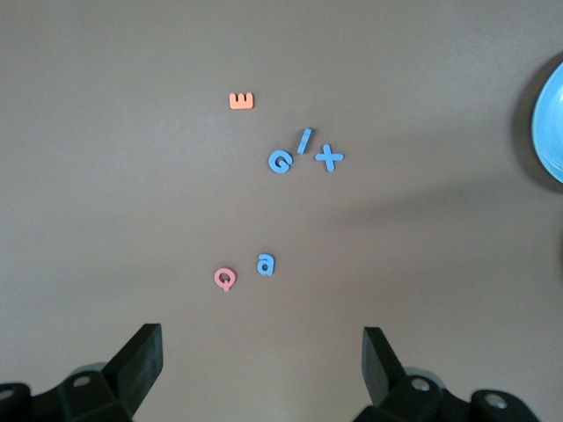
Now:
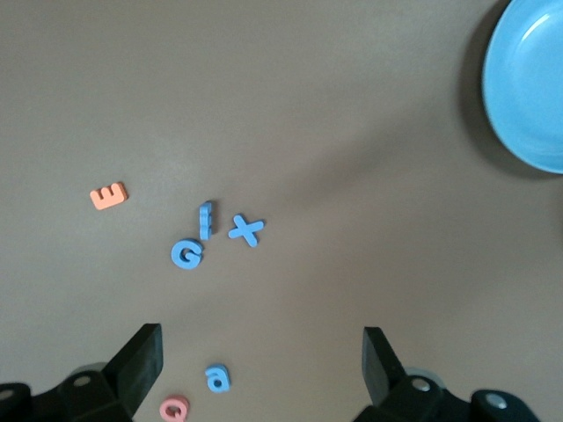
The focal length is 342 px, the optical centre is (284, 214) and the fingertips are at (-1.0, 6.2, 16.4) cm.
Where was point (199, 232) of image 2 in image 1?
[294, 149]
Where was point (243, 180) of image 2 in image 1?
[339, 121]
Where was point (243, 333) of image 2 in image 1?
[297, 235]
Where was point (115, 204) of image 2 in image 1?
[244, 108]
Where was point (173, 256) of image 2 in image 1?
[270, 159]
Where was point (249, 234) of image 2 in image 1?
[330, 161]
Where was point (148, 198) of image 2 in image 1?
[267, 111]
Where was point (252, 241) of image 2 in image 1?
[330, 166]
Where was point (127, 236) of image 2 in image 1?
[242, 134]
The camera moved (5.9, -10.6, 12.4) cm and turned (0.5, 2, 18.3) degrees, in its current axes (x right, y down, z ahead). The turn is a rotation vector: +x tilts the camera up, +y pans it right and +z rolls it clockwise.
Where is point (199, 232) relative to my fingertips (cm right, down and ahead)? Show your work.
Same point in image 1: (294, 149)
Lens distortion: small
Corrected for the turn = (294, 149) rotated by (-0.5, -2, -18.3) degrees = (262, 154)
Shift in y = 154 - 232 = -78 px
Pixels from centre = 154 - 214 = -60 px
Depth = (focal length × move down - pixels from centre × move ahead) / shift = (342 × (-10.6) - (-60) × 12.4) / (-78) = (-3625.2 - (-744)) / (-78) = -2881.2 / (-78) = 36.9 cm
Right of the camera = (x - centre x) × depth / focal length = (199 - 284) × 36.9 / 342 = -9.2 cm
Down from the camera = (y - centre y) × depth / focal length = (232 - 214) × 36.9 / 342 = 1.9 cm
From the fingertips = (right, down, depth) - fingertips = (-9.2, 1.9, 36.9) - (-1.0, 6.2, 16.4) = (-8.2, -4.3, 20.5) cm
Between the fingers? no
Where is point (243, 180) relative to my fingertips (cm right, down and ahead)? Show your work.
Same point in image 1: (339, 121)
Lens distortion: small
Corrected for the turn = (339, 121) rotated by (-0.5, -2, -18.3) degrees = (296, 114)
Shift in y = 114 - 180 = -66 px
Pixels from centre = 114 - 214 = -100 px
Depth = (focal length × move down - pixels from centre × move ahead) / shift = (342 × (-10.6) - (-100) × 12.4) / (-66) = (-3625.2 - (-1240)) / (-66) = -2385.2 / (-66) = 36.1 cm
Right of the camera = (x - centre x) × depth / focal length = (243 - 284) × 36.1 / 342 = -4.3 cm
Down from the camera = (y - centre y) × depth / focal length = (180 - 214) × 36.1 / 342 = -3.6 cm
From the fingertips = (right, down, depth) - fingertips = (-4.3, -3.6, 36.1) - (-1.0, 6.2, 16.4) = (-3.3, -9.8, 19.7) cm
Between the fingers? no
